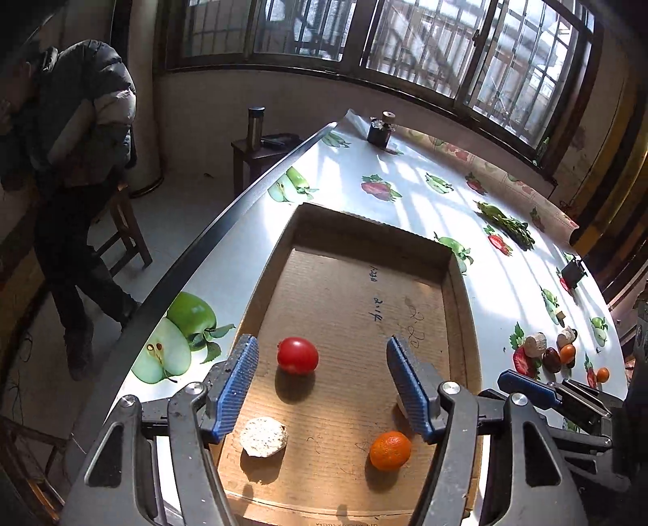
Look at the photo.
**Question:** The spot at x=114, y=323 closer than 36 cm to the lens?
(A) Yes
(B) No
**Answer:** B

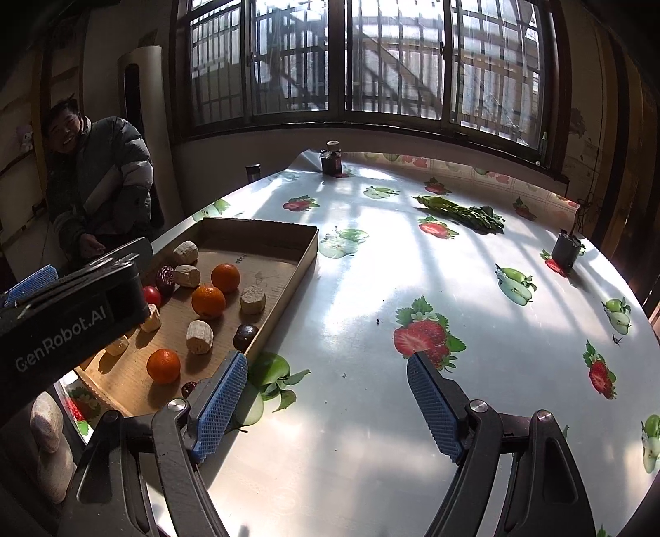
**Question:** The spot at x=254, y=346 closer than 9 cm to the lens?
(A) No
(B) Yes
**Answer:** A

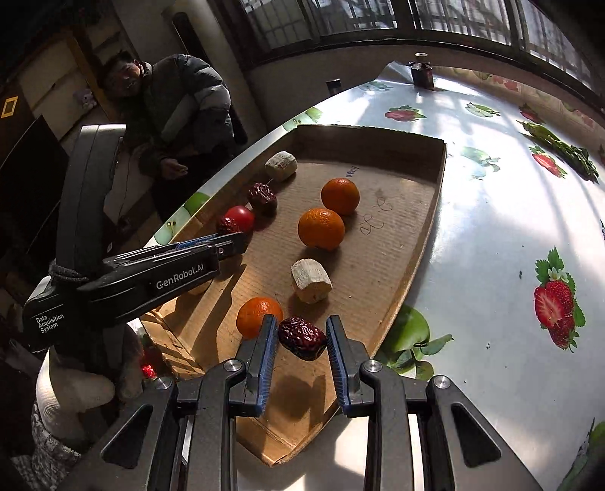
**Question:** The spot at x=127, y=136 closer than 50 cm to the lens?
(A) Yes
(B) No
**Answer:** B

